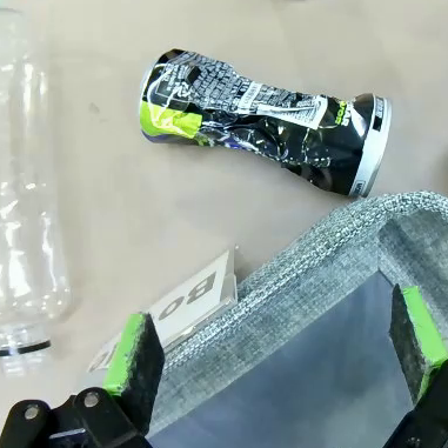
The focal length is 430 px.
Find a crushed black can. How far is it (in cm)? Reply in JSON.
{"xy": [263, 122], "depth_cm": 20.9}
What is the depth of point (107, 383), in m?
0.10
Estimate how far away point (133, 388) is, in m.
0.10
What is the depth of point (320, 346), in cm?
23.3
